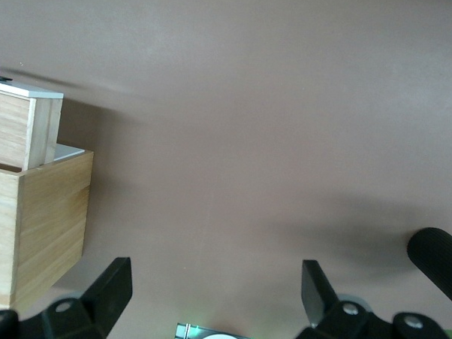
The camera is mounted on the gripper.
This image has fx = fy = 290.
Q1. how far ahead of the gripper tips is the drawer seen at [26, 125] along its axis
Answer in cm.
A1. 27.4 cm.

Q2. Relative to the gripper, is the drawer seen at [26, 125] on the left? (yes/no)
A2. Yes.

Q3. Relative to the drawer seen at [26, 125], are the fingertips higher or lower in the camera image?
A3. Lower.

